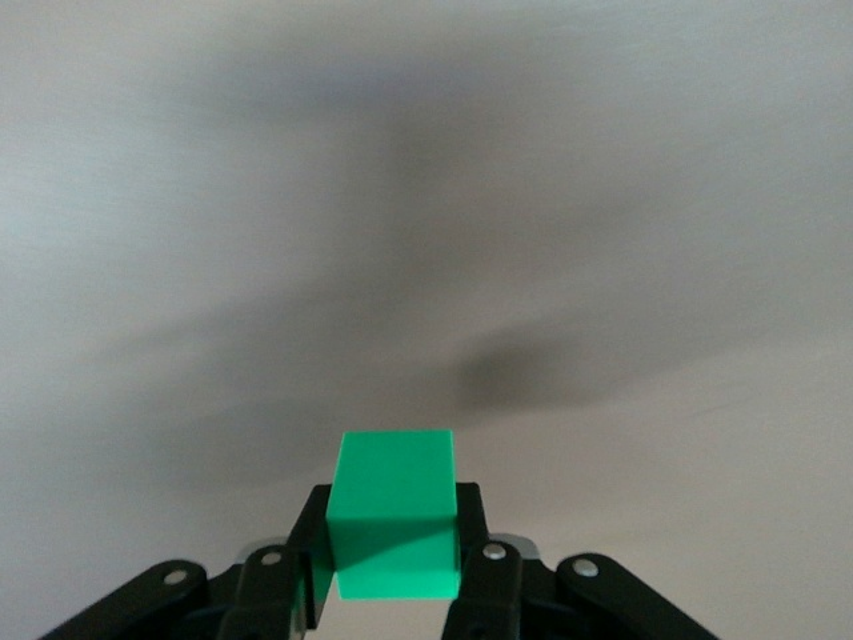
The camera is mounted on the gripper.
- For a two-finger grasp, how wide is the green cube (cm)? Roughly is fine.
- 3 centimeters.
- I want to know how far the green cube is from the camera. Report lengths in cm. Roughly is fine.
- 13 centimeters.
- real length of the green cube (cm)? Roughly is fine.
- 5 centimeters.
